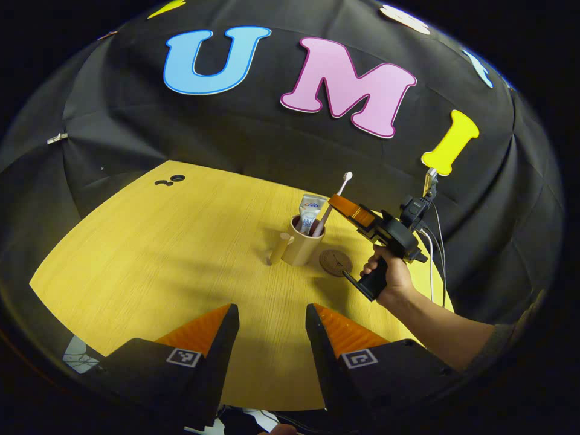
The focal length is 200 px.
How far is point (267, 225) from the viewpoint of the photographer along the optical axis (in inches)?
20.16

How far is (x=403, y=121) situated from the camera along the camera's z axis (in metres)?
0.455

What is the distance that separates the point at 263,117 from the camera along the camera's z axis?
0.511 m

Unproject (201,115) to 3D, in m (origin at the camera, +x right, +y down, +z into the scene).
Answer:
(-0.280, -0.383, 0.503)

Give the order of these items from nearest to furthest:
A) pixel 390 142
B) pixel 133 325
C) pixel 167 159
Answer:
pixel 133 325 < pixel 390 142 < pixel 167 159

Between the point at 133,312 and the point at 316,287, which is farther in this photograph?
the point at 316,287

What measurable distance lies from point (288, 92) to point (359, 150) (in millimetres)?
299

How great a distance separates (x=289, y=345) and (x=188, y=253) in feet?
0.947

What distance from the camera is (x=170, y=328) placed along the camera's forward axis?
218 mm

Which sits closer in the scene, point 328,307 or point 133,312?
point 133,312

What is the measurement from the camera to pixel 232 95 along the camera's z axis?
0.448 metres

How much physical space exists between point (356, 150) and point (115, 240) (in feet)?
2.418

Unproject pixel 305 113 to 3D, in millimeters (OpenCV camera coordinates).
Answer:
(51, -346, 490)

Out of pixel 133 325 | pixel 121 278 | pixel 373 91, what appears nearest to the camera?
pixel 133 325

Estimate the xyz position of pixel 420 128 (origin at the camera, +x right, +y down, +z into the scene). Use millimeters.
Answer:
(426, -323, 454)

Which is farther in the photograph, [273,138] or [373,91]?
[273,138]

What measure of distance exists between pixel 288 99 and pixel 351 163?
0.310m

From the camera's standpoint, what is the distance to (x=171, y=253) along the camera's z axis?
1.142 feet

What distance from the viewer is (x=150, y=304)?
23.9 centimetres

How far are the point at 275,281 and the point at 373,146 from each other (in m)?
0.534

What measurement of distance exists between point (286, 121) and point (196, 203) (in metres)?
0.385

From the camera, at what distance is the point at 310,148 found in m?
0.585

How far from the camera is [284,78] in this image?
1.317ft
